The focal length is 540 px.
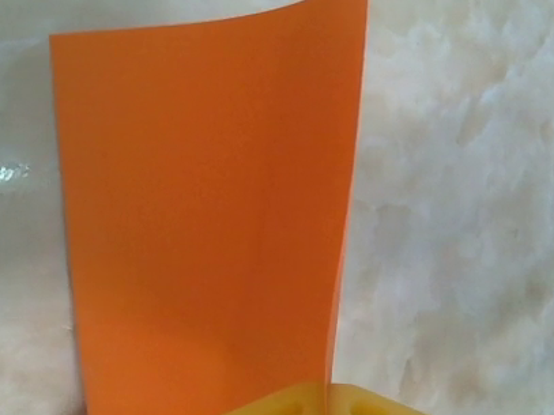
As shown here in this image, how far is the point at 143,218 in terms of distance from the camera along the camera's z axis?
0.140m

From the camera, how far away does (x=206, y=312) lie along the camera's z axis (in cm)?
14.9

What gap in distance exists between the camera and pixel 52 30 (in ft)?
0.421

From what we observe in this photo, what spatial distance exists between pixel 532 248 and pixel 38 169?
233 mm

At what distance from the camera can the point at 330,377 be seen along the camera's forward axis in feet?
0.601

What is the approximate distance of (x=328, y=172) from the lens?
0.573 feet

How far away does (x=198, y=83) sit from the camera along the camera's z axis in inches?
5.77

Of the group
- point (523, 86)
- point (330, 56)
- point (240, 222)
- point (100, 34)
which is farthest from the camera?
point (523, 86)

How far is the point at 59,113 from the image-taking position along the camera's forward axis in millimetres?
130

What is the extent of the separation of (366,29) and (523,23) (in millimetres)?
110

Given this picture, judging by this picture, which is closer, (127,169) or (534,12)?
(127,169)

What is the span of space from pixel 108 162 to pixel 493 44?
18.2cm

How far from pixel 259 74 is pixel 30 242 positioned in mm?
76

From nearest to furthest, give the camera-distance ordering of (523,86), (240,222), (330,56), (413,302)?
1. (240,222)
2. (330,56)
3. (413,302)
4. (523,86)

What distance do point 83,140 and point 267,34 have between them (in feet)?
0.206

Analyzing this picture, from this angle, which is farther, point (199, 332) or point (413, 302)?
point (413, 302)

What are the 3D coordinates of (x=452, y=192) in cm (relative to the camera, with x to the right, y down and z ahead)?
(7.4, -0.6, 22.2)

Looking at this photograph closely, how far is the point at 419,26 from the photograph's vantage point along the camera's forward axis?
20.4cm

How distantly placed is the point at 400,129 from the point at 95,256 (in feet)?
0.393

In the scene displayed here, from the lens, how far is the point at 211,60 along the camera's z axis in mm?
149

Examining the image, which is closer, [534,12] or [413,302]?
[413,302]

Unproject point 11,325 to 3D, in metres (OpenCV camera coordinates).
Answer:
(-0.060, 0.027, 0.126)

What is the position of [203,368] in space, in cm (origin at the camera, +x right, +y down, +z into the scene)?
(-2.0, 4.4, 14.9)
